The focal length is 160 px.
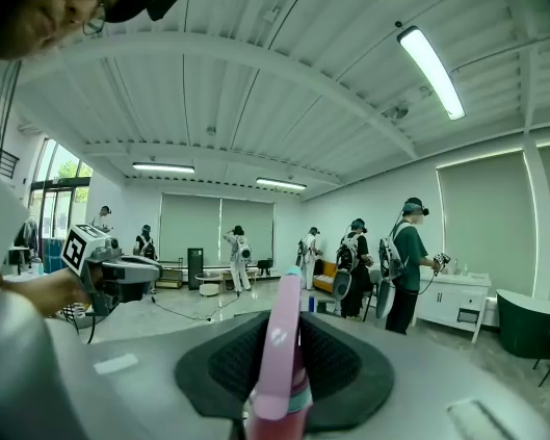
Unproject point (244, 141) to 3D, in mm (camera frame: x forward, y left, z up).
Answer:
(2678, 545, 1395)

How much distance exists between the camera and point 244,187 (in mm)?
5236

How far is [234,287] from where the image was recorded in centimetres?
416.5

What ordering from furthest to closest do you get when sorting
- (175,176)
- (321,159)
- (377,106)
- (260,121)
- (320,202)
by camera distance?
(320,202), (175,176), (321,159), (260,121), (377,106)

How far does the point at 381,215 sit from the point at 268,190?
3.689m

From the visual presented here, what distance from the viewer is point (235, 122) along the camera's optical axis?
2158 mm

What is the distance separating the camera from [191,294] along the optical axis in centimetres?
337.7

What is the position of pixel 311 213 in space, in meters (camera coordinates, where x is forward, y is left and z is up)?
(5.490, -1.289, 0.231)

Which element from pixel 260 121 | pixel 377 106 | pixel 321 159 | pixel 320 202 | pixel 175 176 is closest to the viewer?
pixel 377 106

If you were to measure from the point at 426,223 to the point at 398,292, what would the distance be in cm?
189.4

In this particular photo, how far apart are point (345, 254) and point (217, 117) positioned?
2869 millimetres

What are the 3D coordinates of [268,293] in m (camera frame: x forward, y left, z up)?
(3.817, 0.179, -1.914)

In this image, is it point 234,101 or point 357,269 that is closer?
point 234,101

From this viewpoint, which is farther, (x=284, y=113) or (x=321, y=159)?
(x=321, y=159)

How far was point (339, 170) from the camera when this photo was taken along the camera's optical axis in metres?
3.621

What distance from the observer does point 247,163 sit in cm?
307.4

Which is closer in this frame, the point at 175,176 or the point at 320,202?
the point at 175,176

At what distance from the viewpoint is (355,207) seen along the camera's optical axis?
382.2 cm

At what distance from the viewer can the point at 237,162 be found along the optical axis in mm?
3002

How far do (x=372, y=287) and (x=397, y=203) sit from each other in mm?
1858

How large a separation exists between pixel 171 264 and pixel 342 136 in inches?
209.24

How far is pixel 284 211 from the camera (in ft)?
18.871

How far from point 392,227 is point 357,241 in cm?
131.2
